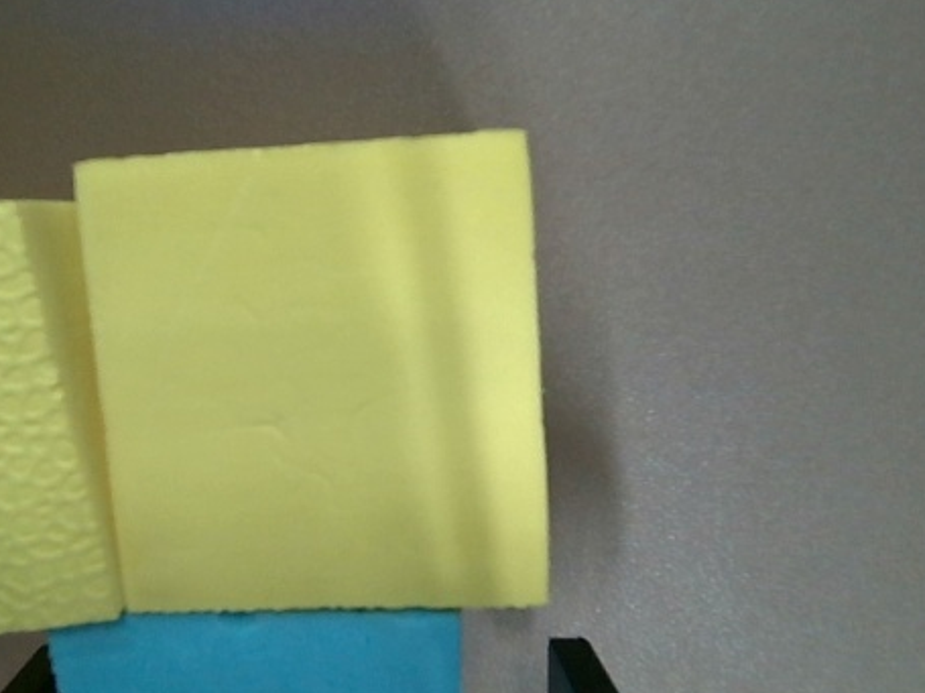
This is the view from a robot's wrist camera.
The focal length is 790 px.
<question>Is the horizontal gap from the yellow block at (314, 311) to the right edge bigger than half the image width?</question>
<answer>Yes</answer>
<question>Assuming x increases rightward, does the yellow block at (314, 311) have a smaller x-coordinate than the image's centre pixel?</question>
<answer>Yes</answer>
